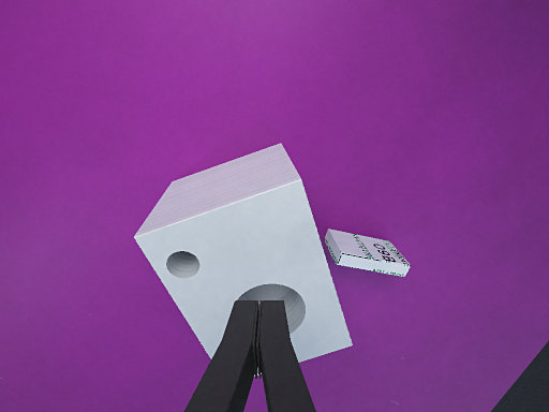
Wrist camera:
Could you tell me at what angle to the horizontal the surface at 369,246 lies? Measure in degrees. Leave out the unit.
90
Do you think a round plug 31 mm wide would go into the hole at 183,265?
No.
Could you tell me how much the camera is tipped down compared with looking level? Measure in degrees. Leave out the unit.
66
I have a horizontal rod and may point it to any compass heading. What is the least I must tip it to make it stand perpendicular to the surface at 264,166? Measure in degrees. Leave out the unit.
0
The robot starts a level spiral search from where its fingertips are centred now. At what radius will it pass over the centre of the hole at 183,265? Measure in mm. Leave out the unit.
36
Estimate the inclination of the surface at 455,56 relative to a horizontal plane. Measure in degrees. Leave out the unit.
0
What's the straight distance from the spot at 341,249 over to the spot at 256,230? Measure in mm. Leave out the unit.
85
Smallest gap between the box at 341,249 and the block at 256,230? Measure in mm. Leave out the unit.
8
